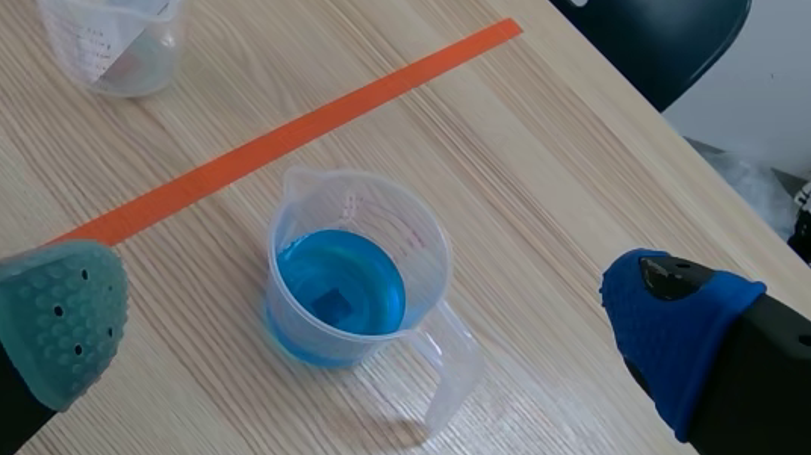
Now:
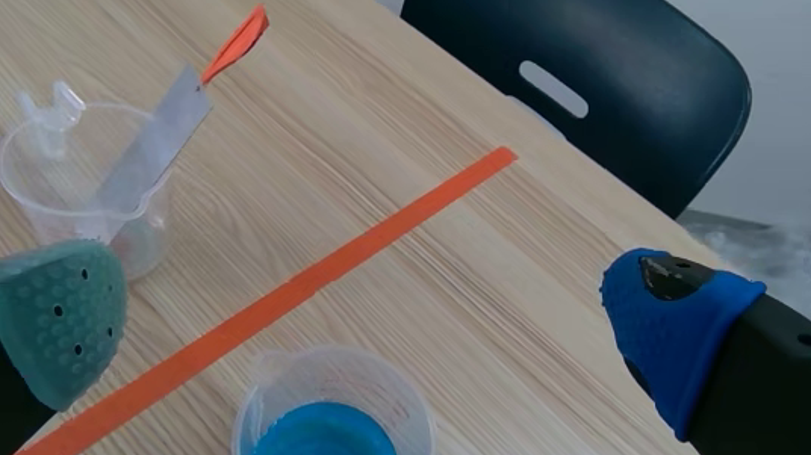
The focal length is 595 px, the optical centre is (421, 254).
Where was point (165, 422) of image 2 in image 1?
[179, 236]
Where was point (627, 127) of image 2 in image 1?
[625, 21]
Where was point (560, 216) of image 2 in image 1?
[558, 95]
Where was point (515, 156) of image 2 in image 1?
[520, 30]
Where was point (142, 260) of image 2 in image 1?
[156, 76]
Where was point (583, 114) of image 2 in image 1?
[582, 2]
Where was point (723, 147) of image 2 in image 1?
[715, 51]
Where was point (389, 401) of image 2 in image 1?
[405, 231]
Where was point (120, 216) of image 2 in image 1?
[148, 18]
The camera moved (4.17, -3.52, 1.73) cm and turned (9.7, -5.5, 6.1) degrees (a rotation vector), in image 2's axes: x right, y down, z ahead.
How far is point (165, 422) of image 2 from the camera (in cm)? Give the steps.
Same point in image 1: (179, 236)
Lens distortion: small
With the camera's turn undone = (179, 236) rotated by (-9.7, 5.5, -6.1) degrees = (245, 359)
Parallax in x = 245 − 165 = 80 px
Pixels from centre = 245 − 421 = -176 px
Depth = (focal length × move right − pixels from centre × move ahead) ÷ parallax = (595 × 4.17 − (-176) × 1.73) ÷ 80 = (2481.15 − (-304.48)) ÷ 80 = 2785.63 ÷ 80 = 34.8 cm
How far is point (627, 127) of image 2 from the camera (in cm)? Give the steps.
Same point in image 1: (625, 21)
Lens distortion: small
With the camera's turn undone = (625, 21) rotated by (-9.7, 5.5, -6.1) degrees = (658, 102)
Parallax in x = 658 − 627 = 31 px
Pixels from centre = 658 − 421 = 237 px
Depth = (focal length × move right − pixels from centre × move ahead) ÷ parallax = (595 × 4.17 − 237 × 1.73) ÷ 31 = (2481.15 − 410.01) ÷ 31 = 2071.14 ÷ 31 = 66.8 cm
